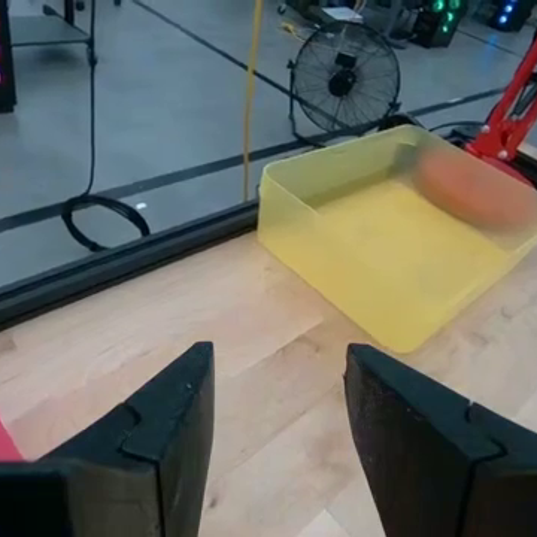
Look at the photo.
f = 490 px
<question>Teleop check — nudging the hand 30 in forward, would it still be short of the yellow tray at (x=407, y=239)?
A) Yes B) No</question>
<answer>B) No</answer>
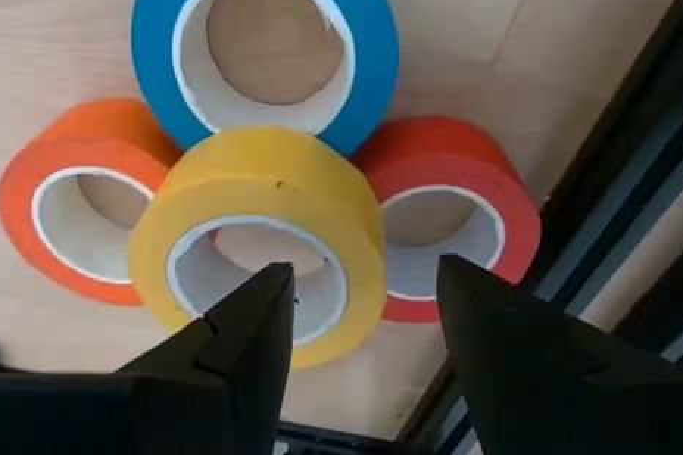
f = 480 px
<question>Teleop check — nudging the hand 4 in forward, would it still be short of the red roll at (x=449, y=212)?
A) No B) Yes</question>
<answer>A) No</answer>
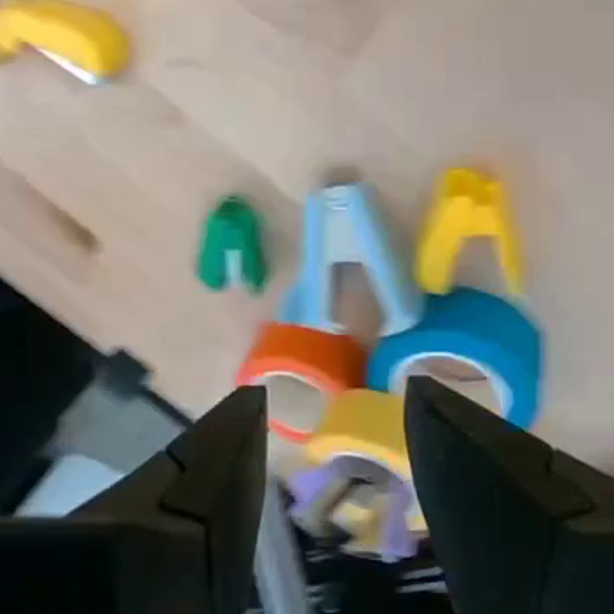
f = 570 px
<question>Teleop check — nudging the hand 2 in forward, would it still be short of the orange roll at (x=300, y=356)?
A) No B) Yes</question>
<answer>B) Yes</answer>
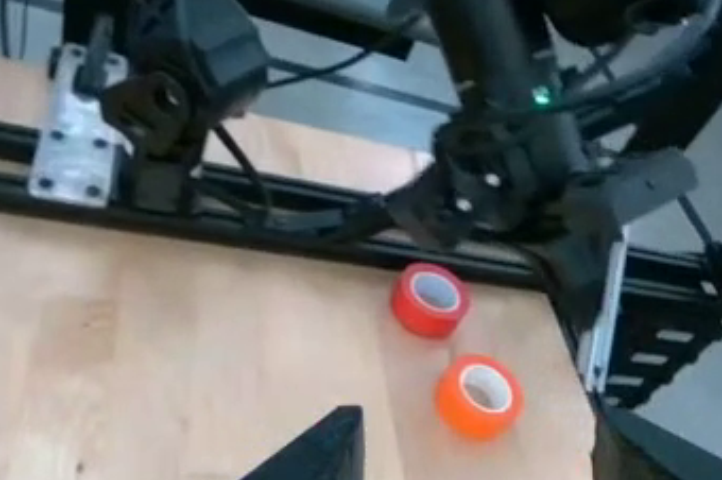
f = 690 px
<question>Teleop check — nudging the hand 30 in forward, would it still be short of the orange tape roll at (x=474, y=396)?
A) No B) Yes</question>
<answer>A) No</answer>
